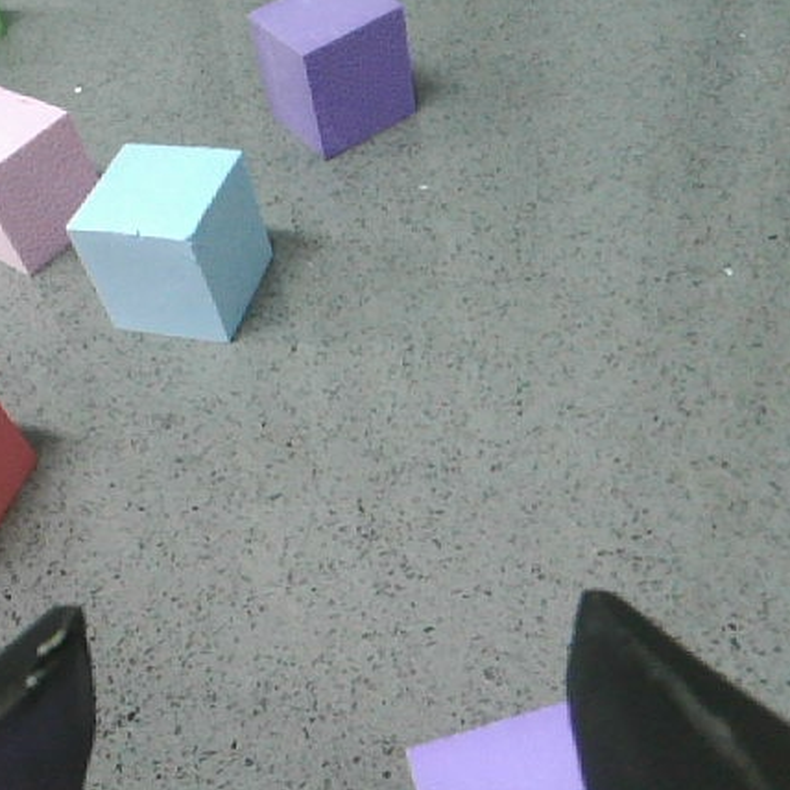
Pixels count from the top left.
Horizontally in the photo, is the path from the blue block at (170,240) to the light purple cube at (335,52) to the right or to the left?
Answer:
right
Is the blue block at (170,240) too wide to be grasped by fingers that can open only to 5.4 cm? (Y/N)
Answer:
Y
